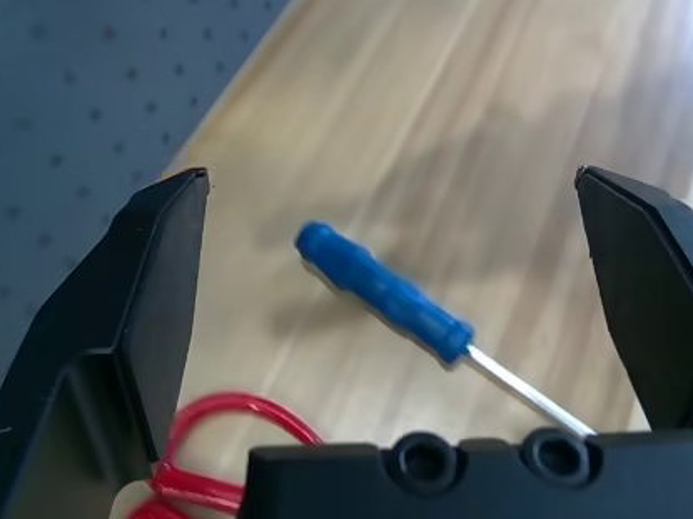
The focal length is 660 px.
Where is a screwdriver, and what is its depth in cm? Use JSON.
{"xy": [344, 262], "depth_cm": 29.4}
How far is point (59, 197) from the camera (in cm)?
26.8
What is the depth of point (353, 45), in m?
0.38
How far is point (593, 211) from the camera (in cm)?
12.3
